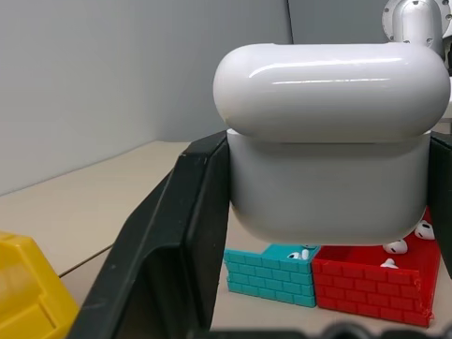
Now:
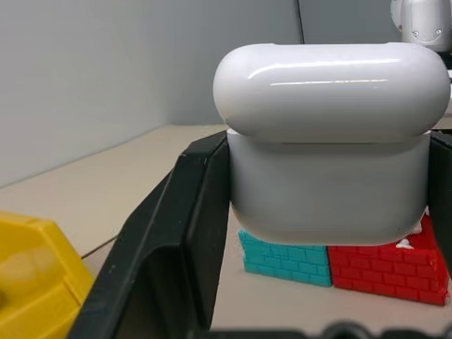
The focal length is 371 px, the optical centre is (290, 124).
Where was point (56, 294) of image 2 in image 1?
[30, 314]
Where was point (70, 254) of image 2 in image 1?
[47, 272]
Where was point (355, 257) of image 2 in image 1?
[339, 277]
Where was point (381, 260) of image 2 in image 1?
[365, 280]
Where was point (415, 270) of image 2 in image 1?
[398, 290]
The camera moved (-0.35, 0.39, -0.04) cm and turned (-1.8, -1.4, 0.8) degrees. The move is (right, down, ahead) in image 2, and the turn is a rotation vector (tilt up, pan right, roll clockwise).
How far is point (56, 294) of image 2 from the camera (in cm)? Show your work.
Match in image 1: (30, 314)
Lens distortion: small
With the camera's turn undone = (30, 314) rotated by (1.8, 1.4, -0.8) degrees = (50, 300)
Parallax in x = 50 − 56 = -6 px, too small to triangulate
Depth by eye ≈ 20.7 cm
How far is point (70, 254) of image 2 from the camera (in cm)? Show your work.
Match in image 1: (47, 272)
Lens distortion: small
With the camera's turn undone = (47, 272) rotated by (1.8, 1.4, -0.8) degrees = (64, 260)
Parallax in x = 64 − 70 = -6 px, too small to triangulate
Depth by eye ≈ 22.4 cm
